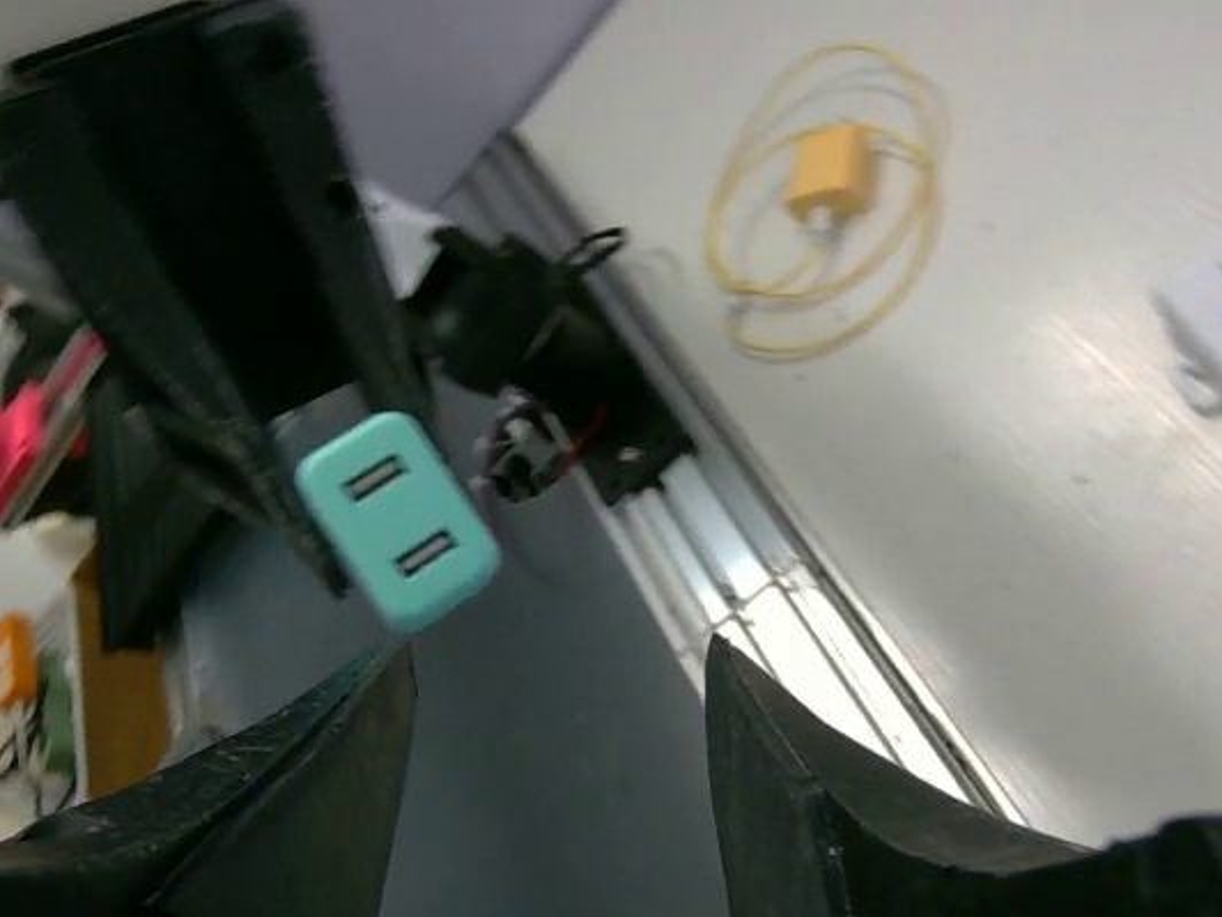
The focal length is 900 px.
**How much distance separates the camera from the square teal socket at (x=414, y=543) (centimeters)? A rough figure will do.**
17

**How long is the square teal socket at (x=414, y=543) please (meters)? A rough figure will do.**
0.04

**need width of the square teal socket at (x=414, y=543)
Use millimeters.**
26

